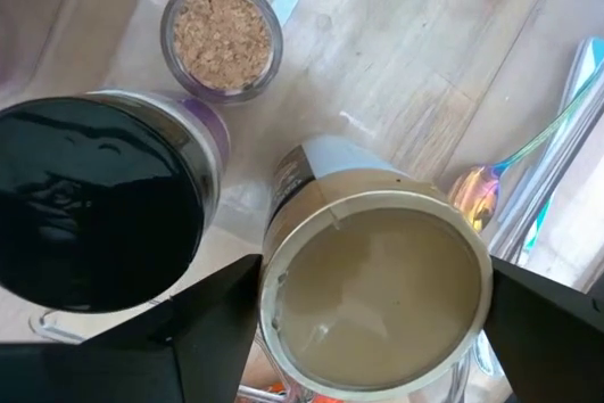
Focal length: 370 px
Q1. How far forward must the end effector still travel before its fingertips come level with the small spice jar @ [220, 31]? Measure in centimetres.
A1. 2.8

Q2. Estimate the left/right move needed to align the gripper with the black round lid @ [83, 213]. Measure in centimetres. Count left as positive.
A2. 5.7

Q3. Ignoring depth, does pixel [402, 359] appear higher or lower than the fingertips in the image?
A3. Lower.

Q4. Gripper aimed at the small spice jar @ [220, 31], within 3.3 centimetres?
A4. Nope.

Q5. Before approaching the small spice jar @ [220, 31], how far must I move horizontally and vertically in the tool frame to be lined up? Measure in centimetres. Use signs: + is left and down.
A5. 4.4, -6.6

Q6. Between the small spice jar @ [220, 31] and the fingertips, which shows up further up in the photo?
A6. The small spice jar @ [220, 31].

